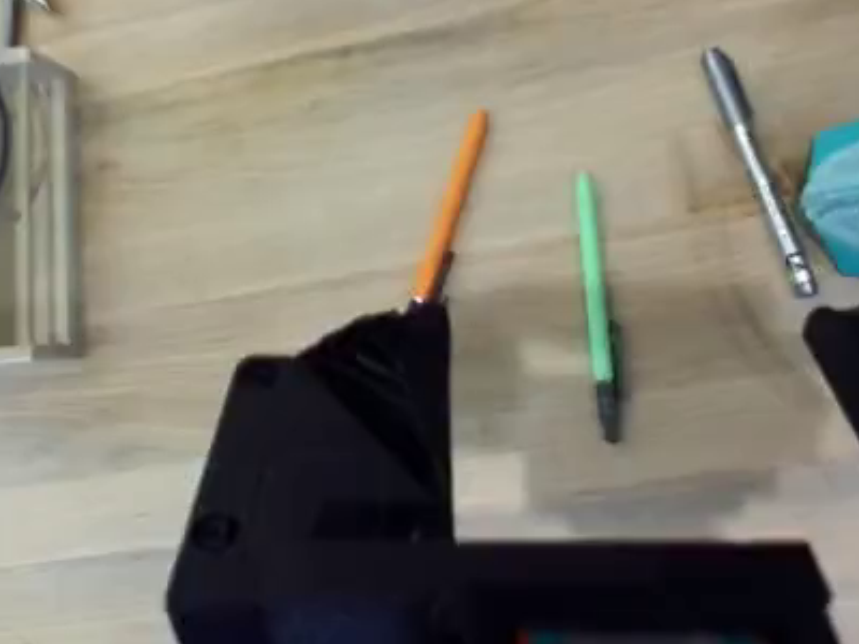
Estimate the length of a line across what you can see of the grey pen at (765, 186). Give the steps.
Physical size ≈ 14.0 cm
Edge pixels: (710, 48), (809, 295)
Size in the image = √((809 - 710)² + (295 - 48)²) = 266 px
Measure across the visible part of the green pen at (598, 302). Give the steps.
Physical size ≈ 14.6 cm
Edge pixels: (586, 172), (612, 443)
Size in the image = √((612 - 586)² + (443 - 172)²) = 272 px
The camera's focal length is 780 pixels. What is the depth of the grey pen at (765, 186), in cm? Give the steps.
Distance from the camera = focal length · physical size / size in the image = 780 · 14.0 / 266 = 41.1 cm
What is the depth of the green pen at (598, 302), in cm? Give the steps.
Distance from the camera = focal length · physical size / size in the image = 780 · 14.6 / 272 = 41.9 cm
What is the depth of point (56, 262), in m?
0.470
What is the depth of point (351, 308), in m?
0.448
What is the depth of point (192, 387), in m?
0.458
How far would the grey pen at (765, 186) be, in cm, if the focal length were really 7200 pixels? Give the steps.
Distance from the camera = focal length · physical size / size in the image = 7200 · 14.0 / 266 = 378.9 cm
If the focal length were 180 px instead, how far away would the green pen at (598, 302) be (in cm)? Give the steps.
Distance from the camera = focal length · physical size / size in the image = 180 · 14.6 / 272 = 9.7 cm
